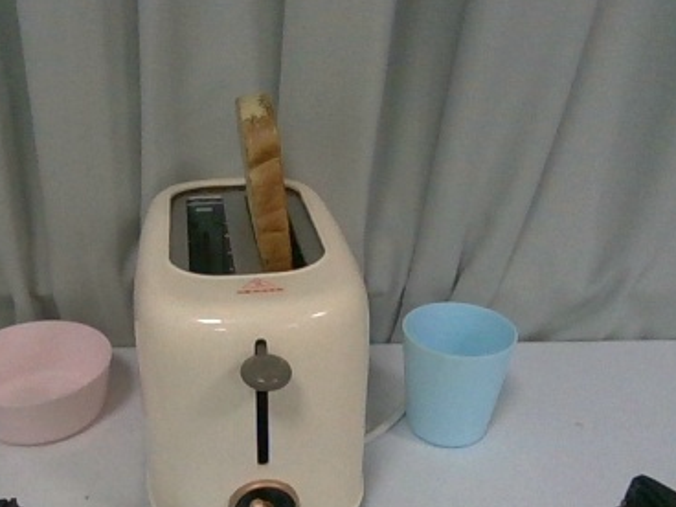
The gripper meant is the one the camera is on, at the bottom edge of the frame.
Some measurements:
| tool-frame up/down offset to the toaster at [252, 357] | down 11.8 cm |
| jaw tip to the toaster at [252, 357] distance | 26.1 cm |
